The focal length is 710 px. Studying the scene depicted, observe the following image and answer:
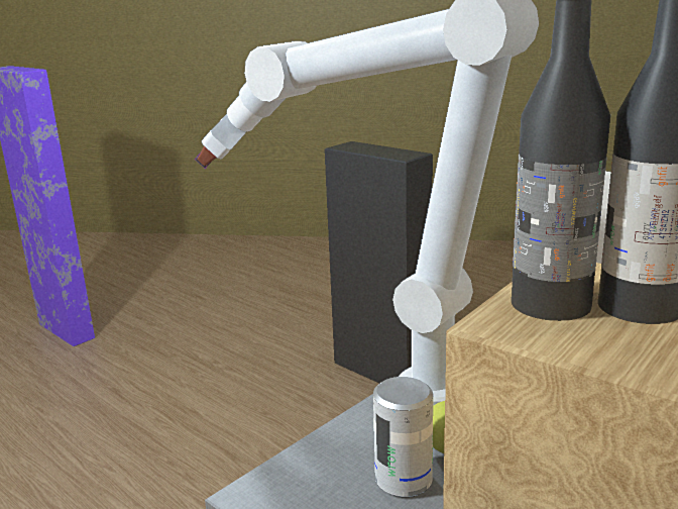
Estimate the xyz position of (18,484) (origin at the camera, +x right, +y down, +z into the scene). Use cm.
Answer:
(-93.0, 66.6, 202.6)

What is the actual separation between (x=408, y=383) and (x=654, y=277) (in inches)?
11.24

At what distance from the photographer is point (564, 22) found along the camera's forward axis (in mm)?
602

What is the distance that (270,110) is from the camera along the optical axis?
100.9 centimetres

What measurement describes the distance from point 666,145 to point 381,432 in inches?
16.02

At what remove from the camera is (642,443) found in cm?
56.9

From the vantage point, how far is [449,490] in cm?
71.5

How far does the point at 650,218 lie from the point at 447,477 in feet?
1.027

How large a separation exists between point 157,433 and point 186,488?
30.1 cm

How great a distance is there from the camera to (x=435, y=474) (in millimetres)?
839

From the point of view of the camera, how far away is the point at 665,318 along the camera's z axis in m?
0.658

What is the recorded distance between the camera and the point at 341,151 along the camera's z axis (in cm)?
227.3

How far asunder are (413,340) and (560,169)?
0.381m

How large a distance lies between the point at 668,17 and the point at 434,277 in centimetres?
39.7

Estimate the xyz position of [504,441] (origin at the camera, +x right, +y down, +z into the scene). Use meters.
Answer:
(0.152, 0.171, 0.653)

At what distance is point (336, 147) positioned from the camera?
2315 mm

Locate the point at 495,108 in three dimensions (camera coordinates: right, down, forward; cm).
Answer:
(17.3, -16.1, 78.7)

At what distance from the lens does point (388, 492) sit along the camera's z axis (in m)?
0.803
